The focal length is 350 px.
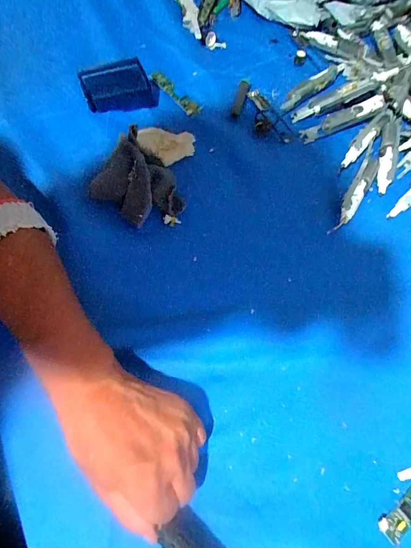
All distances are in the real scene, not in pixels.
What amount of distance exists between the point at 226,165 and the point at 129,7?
35.1 cm

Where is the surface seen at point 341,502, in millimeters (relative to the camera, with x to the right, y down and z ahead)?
(108, 182, 274)

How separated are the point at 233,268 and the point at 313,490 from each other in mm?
209

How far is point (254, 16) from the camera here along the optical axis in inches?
21.36

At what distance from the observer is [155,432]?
241 millimetres

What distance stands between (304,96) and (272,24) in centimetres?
17.5

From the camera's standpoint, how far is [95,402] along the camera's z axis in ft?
0.810

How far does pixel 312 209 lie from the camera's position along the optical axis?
0.387 metres

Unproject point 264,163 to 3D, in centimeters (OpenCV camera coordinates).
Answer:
(7.0, -13.1, 41.9)

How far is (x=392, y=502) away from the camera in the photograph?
27.6 cm

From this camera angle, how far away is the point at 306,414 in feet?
0.994

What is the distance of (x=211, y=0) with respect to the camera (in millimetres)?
548

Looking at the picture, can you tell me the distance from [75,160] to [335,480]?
1.368 ft

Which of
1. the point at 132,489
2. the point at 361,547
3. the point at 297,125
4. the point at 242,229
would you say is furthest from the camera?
the point at 297,125

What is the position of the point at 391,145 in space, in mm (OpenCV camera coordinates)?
(213, -148, 411)

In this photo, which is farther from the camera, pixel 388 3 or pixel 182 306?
pixel 388 3

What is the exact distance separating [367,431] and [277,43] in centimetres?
51.5

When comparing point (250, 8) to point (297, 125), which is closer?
point (297, 125)

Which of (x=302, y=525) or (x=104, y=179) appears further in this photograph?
(x=104, y=179)

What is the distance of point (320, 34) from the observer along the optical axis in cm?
50.7

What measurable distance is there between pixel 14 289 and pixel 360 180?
36.6cm

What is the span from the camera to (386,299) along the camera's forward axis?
0.351 meters

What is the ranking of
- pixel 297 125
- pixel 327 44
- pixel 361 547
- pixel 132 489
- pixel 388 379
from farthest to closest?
pixel 327 44
pixel 297 125
pixel 388 379
pixel 361 547
pixel 132 489
